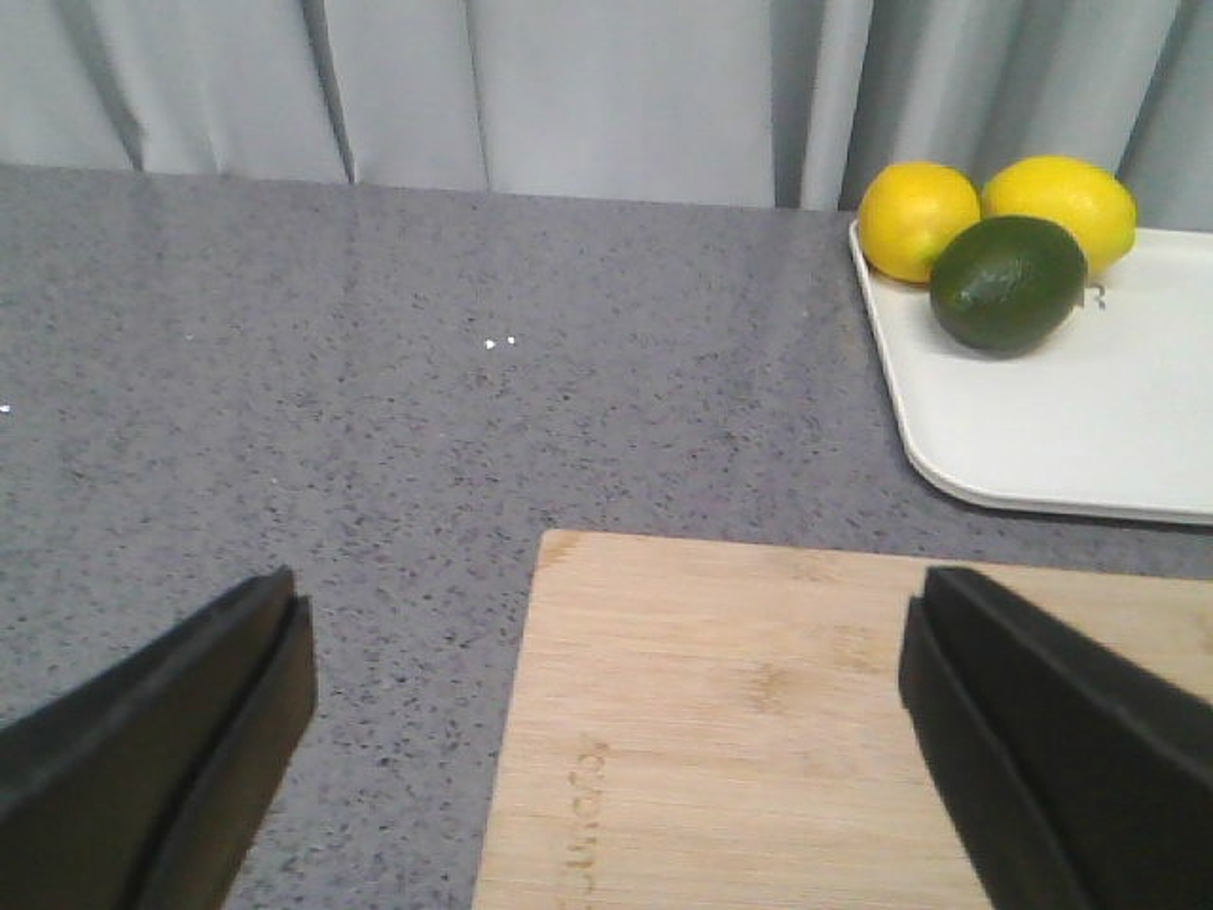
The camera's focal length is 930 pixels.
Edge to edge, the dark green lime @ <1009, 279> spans 71 mm.
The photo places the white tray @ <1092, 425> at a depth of 435 mm.
